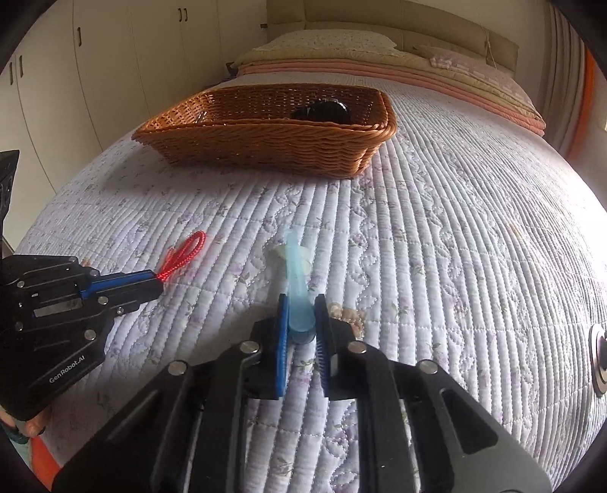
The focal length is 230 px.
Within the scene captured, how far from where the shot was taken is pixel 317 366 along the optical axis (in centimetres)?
10.6

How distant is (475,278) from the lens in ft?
0.441

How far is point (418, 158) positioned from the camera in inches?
9.80

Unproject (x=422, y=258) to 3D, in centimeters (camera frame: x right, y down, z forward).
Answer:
(8.4, 0.8, 14.9)

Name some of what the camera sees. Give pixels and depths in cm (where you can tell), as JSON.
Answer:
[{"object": "pale blue translucent band", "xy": [295, 265]}, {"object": "brown wicker basket", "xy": [265, 126], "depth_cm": 15.9}]

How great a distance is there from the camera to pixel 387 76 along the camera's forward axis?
805 mm

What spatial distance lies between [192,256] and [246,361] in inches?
4.18

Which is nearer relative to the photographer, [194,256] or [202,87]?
[194,256]

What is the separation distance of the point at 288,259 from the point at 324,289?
3.0 cm

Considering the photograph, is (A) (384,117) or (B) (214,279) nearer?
(B) (214,279)

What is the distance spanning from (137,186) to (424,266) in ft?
1.027

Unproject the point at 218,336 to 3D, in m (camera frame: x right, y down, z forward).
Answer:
(-0.047, 0.050, 0.117)

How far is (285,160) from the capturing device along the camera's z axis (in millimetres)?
205

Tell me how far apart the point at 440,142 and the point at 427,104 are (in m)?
0.348

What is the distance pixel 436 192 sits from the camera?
20.1 cm

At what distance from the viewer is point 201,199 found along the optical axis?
198 mm

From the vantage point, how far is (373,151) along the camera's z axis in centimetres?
18.6

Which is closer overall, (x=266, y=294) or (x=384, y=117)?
(x=266, y=294)
